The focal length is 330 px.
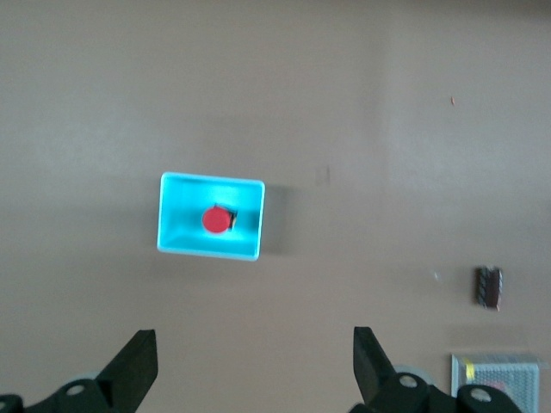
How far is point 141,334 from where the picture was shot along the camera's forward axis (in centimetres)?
14.4

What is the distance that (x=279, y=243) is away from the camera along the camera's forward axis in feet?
1.741

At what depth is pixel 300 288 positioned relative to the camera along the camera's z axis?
0.537m

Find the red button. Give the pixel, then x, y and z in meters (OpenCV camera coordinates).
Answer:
(218, 220), at (-0.081, 0.014, 0.450)

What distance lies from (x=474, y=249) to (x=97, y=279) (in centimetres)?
60.9

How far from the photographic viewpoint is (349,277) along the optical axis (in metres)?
0.534

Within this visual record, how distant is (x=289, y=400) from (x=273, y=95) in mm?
496

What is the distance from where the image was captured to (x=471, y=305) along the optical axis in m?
0.534

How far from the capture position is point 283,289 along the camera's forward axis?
538mm

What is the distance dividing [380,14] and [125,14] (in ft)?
1.257

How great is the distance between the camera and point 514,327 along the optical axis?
21.10 inches

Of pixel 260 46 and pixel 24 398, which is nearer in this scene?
pixel 260 46

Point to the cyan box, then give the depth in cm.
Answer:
(176, 237), 50.8 cm

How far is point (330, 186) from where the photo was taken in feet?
1.708

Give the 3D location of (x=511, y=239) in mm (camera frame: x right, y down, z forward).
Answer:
(369, 46, 522)

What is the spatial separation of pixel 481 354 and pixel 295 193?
0.402 meters

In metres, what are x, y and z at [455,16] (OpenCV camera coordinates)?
(0.263, -0.288, 0.491)
